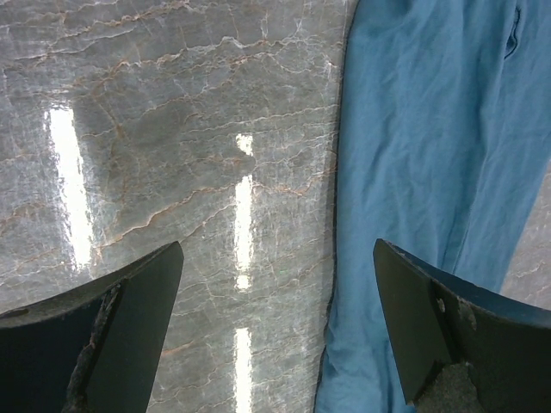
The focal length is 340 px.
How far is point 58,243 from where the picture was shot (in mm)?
182

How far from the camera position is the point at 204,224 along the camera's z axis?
21.1 cm

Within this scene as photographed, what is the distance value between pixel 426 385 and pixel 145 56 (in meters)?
0.185

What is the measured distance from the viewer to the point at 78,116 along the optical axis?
0.167 meters

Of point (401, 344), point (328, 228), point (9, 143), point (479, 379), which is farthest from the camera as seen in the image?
point (328, 228)

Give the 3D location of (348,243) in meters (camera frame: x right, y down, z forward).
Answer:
(0.050, 0.027, 0.248)

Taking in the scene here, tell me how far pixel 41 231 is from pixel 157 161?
7.1cm

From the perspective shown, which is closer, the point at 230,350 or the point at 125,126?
the point at 125,126

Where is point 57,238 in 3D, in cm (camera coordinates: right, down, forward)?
(-12.1, 1.7, 18.1)

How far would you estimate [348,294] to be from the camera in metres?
0.261

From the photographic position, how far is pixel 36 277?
0.603 ft

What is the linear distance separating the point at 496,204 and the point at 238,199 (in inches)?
9.55

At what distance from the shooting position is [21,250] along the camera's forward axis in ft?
0.580

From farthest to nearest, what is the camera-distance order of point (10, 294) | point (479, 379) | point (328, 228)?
point (328, 228), point (10, 294), point (479, 379)

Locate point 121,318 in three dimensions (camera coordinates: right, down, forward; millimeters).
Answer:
(-45, 31, 95)

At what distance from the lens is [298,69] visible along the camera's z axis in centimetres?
20.2

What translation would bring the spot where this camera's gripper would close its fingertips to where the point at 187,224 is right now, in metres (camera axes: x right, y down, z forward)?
(-0.055, -0.008, 0.058)

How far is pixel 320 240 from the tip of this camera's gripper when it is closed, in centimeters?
10.6

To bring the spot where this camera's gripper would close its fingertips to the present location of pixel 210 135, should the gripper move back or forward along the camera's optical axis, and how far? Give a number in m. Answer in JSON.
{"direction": "forward", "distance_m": 0.046}

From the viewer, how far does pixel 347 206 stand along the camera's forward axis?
0.240 metres

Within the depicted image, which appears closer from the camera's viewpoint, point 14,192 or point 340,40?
point 14,192

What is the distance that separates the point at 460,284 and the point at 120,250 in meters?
0.177

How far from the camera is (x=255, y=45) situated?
18.8 cm

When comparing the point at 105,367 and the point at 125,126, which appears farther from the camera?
the point at 125,126

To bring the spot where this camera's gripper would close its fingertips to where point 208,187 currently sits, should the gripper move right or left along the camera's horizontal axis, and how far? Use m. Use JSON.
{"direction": "left", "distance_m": 0.042}

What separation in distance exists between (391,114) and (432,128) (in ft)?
0.138

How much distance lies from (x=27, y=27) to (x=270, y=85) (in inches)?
4.66
